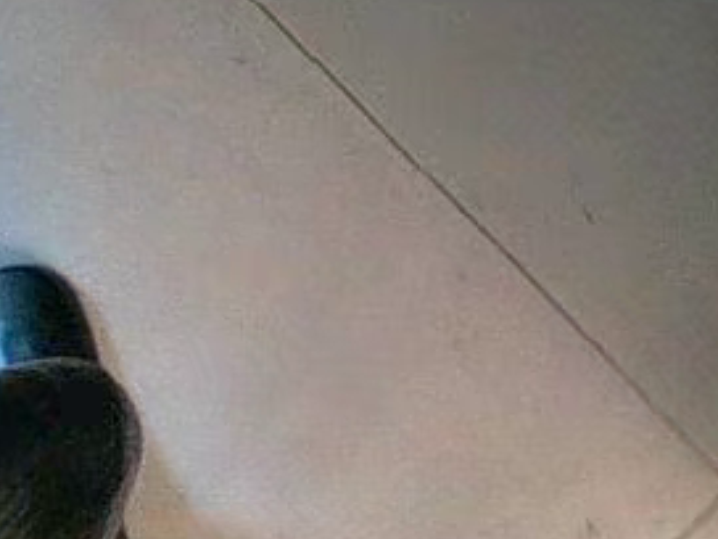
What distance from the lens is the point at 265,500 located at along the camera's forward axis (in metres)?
0.652

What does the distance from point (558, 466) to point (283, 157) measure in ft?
0.846

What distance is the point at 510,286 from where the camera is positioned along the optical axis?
658mm

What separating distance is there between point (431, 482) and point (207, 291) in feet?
0.597

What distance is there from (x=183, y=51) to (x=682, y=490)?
414mm

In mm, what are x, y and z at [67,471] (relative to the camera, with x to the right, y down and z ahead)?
(-24, 16, 86)

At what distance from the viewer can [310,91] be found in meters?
0.643

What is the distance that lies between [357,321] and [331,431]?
70mm

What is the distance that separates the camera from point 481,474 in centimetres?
66.2

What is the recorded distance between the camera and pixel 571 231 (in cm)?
65.9

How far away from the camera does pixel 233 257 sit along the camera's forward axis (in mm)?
644

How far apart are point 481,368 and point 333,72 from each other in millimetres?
203

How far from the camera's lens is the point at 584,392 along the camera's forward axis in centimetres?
66.4

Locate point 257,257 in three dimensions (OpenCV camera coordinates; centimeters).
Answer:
(-6.3, -0.7, 64.5)

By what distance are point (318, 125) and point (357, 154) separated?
30 mm

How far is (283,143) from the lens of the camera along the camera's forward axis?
0.643 m

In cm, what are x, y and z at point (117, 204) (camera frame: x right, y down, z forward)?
(-14.5, -3.8, 63.7)

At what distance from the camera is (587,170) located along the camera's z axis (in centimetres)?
65.8
